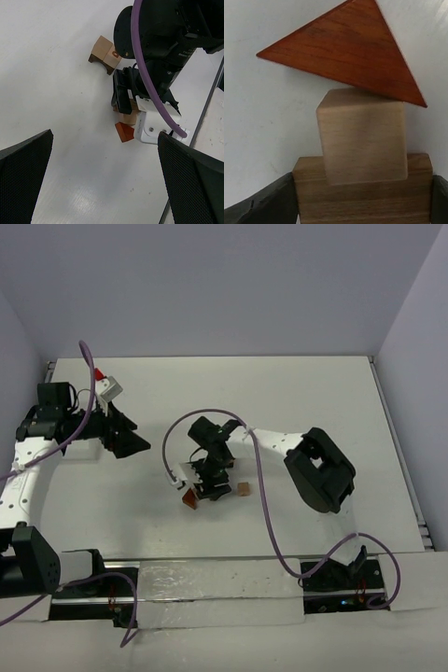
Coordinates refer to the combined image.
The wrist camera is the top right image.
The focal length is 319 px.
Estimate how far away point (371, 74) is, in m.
0.10
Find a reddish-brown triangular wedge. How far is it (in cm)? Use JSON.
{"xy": [345, 51], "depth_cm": 10.0}
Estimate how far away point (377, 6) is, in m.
0.10
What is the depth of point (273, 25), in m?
0.12
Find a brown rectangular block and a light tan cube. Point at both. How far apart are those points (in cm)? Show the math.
Brown rectangular block: pixel (362, 197), depth ≈ 14.0 cm
Light tan cube: pixel (361, 135), depth ≈ 11.0 cm
Difference in the image plane ≈ 2.6 cm
Depth difference = 14.0 - 11.0 = 3.0 cm
Straight-line distance = √(difference in the image plane² + depth difference²) = √(2.6² + 3.0²) = 4.0 cm
